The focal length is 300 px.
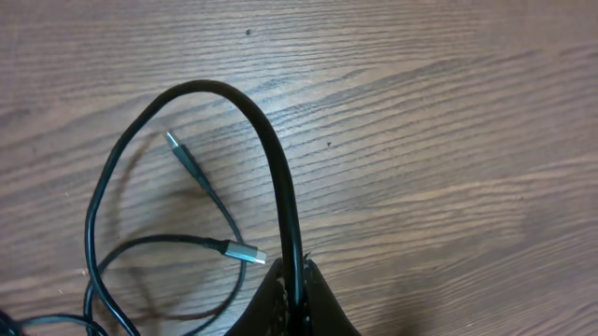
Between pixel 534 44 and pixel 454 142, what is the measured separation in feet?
0.459

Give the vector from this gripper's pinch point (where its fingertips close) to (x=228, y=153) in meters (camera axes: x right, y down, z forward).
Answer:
(-0.057, -0.046, 0.148)

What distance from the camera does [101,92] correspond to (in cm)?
22.2

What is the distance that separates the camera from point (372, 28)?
26.8 centimetres

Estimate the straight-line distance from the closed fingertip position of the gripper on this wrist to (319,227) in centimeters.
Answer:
16.9

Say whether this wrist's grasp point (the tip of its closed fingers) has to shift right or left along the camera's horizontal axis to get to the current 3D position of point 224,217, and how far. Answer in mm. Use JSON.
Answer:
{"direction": "left", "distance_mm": 60}

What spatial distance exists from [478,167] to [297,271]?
11.13 inches

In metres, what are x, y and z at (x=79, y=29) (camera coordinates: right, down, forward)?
(-0.160, -0.101, 0.217)

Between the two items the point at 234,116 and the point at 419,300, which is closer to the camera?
the point at 234,116

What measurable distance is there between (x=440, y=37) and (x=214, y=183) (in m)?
0.246

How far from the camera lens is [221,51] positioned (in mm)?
240

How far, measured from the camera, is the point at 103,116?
22.2cm

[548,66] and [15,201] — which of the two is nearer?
[15,201]

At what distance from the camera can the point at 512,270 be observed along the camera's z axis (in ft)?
1.022

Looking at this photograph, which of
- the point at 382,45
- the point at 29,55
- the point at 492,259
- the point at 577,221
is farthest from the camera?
the point at 577,221

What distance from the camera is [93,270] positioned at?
22.3cm

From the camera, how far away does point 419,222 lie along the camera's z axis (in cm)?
28.5

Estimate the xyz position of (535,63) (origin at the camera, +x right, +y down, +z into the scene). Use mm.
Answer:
(243, -108, 310)

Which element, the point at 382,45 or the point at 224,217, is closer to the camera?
the point at 224,217

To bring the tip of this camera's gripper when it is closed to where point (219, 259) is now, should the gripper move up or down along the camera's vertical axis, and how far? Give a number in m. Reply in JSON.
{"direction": "down", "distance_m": 0.040}

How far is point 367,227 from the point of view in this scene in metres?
0.273

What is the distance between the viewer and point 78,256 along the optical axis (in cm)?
22.1

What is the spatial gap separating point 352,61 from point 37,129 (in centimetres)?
24.7

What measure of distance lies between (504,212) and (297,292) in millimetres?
311

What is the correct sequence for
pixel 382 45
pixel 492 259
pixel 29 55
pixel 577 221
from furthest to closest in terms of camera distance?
pixel 577 221 > pixel 492 259 > pixel 382 45 > pixel 29 55

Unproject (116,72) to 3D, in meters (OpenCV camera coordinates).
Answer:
(-0.137, -0.071, 0.223)
